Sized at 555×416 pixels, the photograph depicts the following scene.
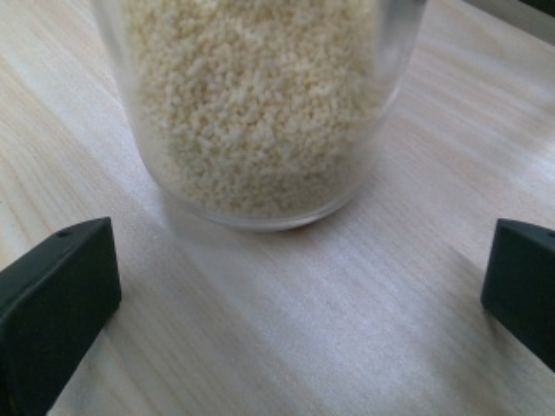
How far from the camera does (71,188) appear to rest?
0.472ft

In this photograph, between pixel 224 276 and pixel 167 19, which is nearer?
pixel 167 19

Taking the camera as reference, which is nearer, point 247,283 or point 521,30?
point 247,283

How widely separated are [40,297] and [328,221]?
0.325ft

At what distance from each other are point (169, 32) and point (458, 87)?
5.63 inches

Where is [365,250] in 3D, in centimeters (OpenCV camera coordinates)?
(3.1, 1.5, 13.7)

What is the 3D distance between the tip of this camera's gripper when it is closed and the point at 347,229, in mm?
34

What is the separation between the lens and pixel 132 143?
0.155 metres

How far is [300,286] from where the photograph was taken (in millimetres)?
130

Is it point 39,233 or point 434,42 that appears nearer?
point 39,233

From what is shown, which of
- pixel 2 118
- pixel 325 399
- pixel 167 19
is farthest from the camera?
pixel 2 118

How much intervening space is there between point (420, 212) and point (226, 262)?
0.247 feet

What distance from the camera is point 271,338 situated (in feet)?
0.398

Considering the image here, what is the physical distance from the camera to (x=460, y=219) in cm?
14.3

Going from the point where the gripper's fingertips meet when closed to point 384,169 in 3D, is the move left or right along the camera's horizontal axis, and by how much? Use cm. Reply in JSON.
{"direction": "right", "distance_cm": 3.7}

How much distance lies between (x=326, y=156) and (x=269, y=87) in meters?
0.026

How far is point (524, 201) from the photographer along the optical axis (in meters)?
0.148

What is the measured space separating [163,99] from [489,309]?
0.330 ft

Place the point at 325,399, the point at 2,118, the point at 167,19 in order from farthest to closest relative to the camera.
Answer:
1. the point at 2,118
2. the point at 325,399
3. the point at 167,19

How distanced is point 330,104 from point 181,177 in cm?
4.9

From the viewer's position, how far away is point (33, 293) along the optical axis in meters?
0.062

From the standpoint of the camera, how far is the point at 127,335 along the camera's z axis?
119mm

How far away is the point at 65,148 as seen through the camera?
0.152 m

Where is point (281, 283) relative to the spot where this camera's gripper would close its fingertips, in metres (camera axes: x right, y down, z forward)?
(-0.004, 0.019, 0.017)

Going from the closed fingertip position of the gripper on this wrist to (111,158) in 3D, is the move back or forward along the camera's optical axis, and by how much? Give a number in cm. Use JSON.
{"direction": "forward", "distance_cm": 3.8}

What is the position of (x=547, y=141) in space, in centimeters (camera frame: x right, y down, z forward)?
(11.4, -2.8, 16.1)

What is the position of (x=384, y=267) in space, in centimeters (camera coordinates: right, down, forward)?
(3.7, 2.1, 13.4)
